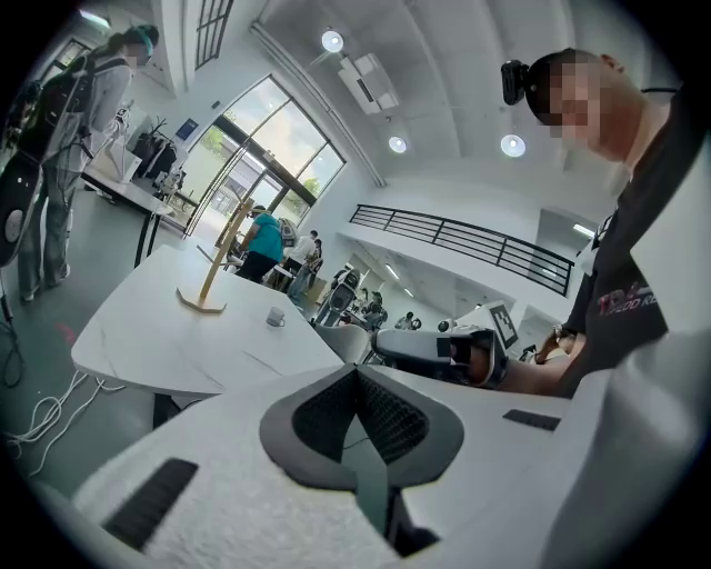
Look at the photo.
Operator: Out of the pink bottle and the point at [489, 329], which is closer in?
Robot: No pink bottle in this image.
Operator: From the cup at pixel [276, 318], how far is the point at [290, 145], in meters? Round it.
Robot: 5.0
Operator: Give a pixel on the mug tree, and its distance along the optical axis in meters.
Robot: [211, 267], 0.4 m
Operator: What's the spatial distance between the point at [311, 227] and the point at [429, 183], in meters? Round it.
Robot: 3.7
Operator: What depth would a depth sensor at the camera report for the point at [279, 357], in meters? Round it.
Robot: 0.4
